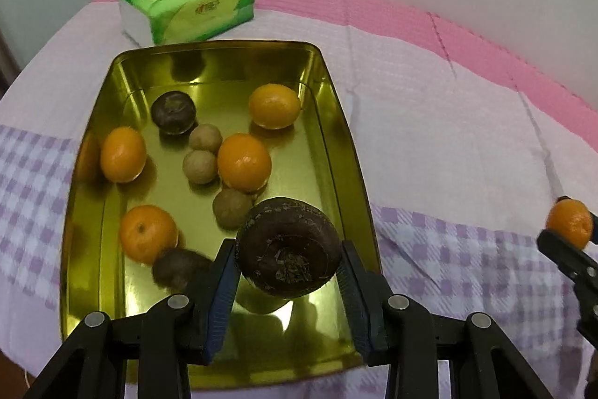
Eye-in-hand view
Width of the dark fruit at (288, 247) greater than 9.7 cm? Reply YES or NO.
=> NO
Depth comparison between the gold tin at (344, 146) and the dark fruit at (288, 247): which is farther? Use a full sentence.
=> Ranking the gold tin at (344, 146) and the dark fruit at (288, 247) by depth, the farther comes out as the gold tin.
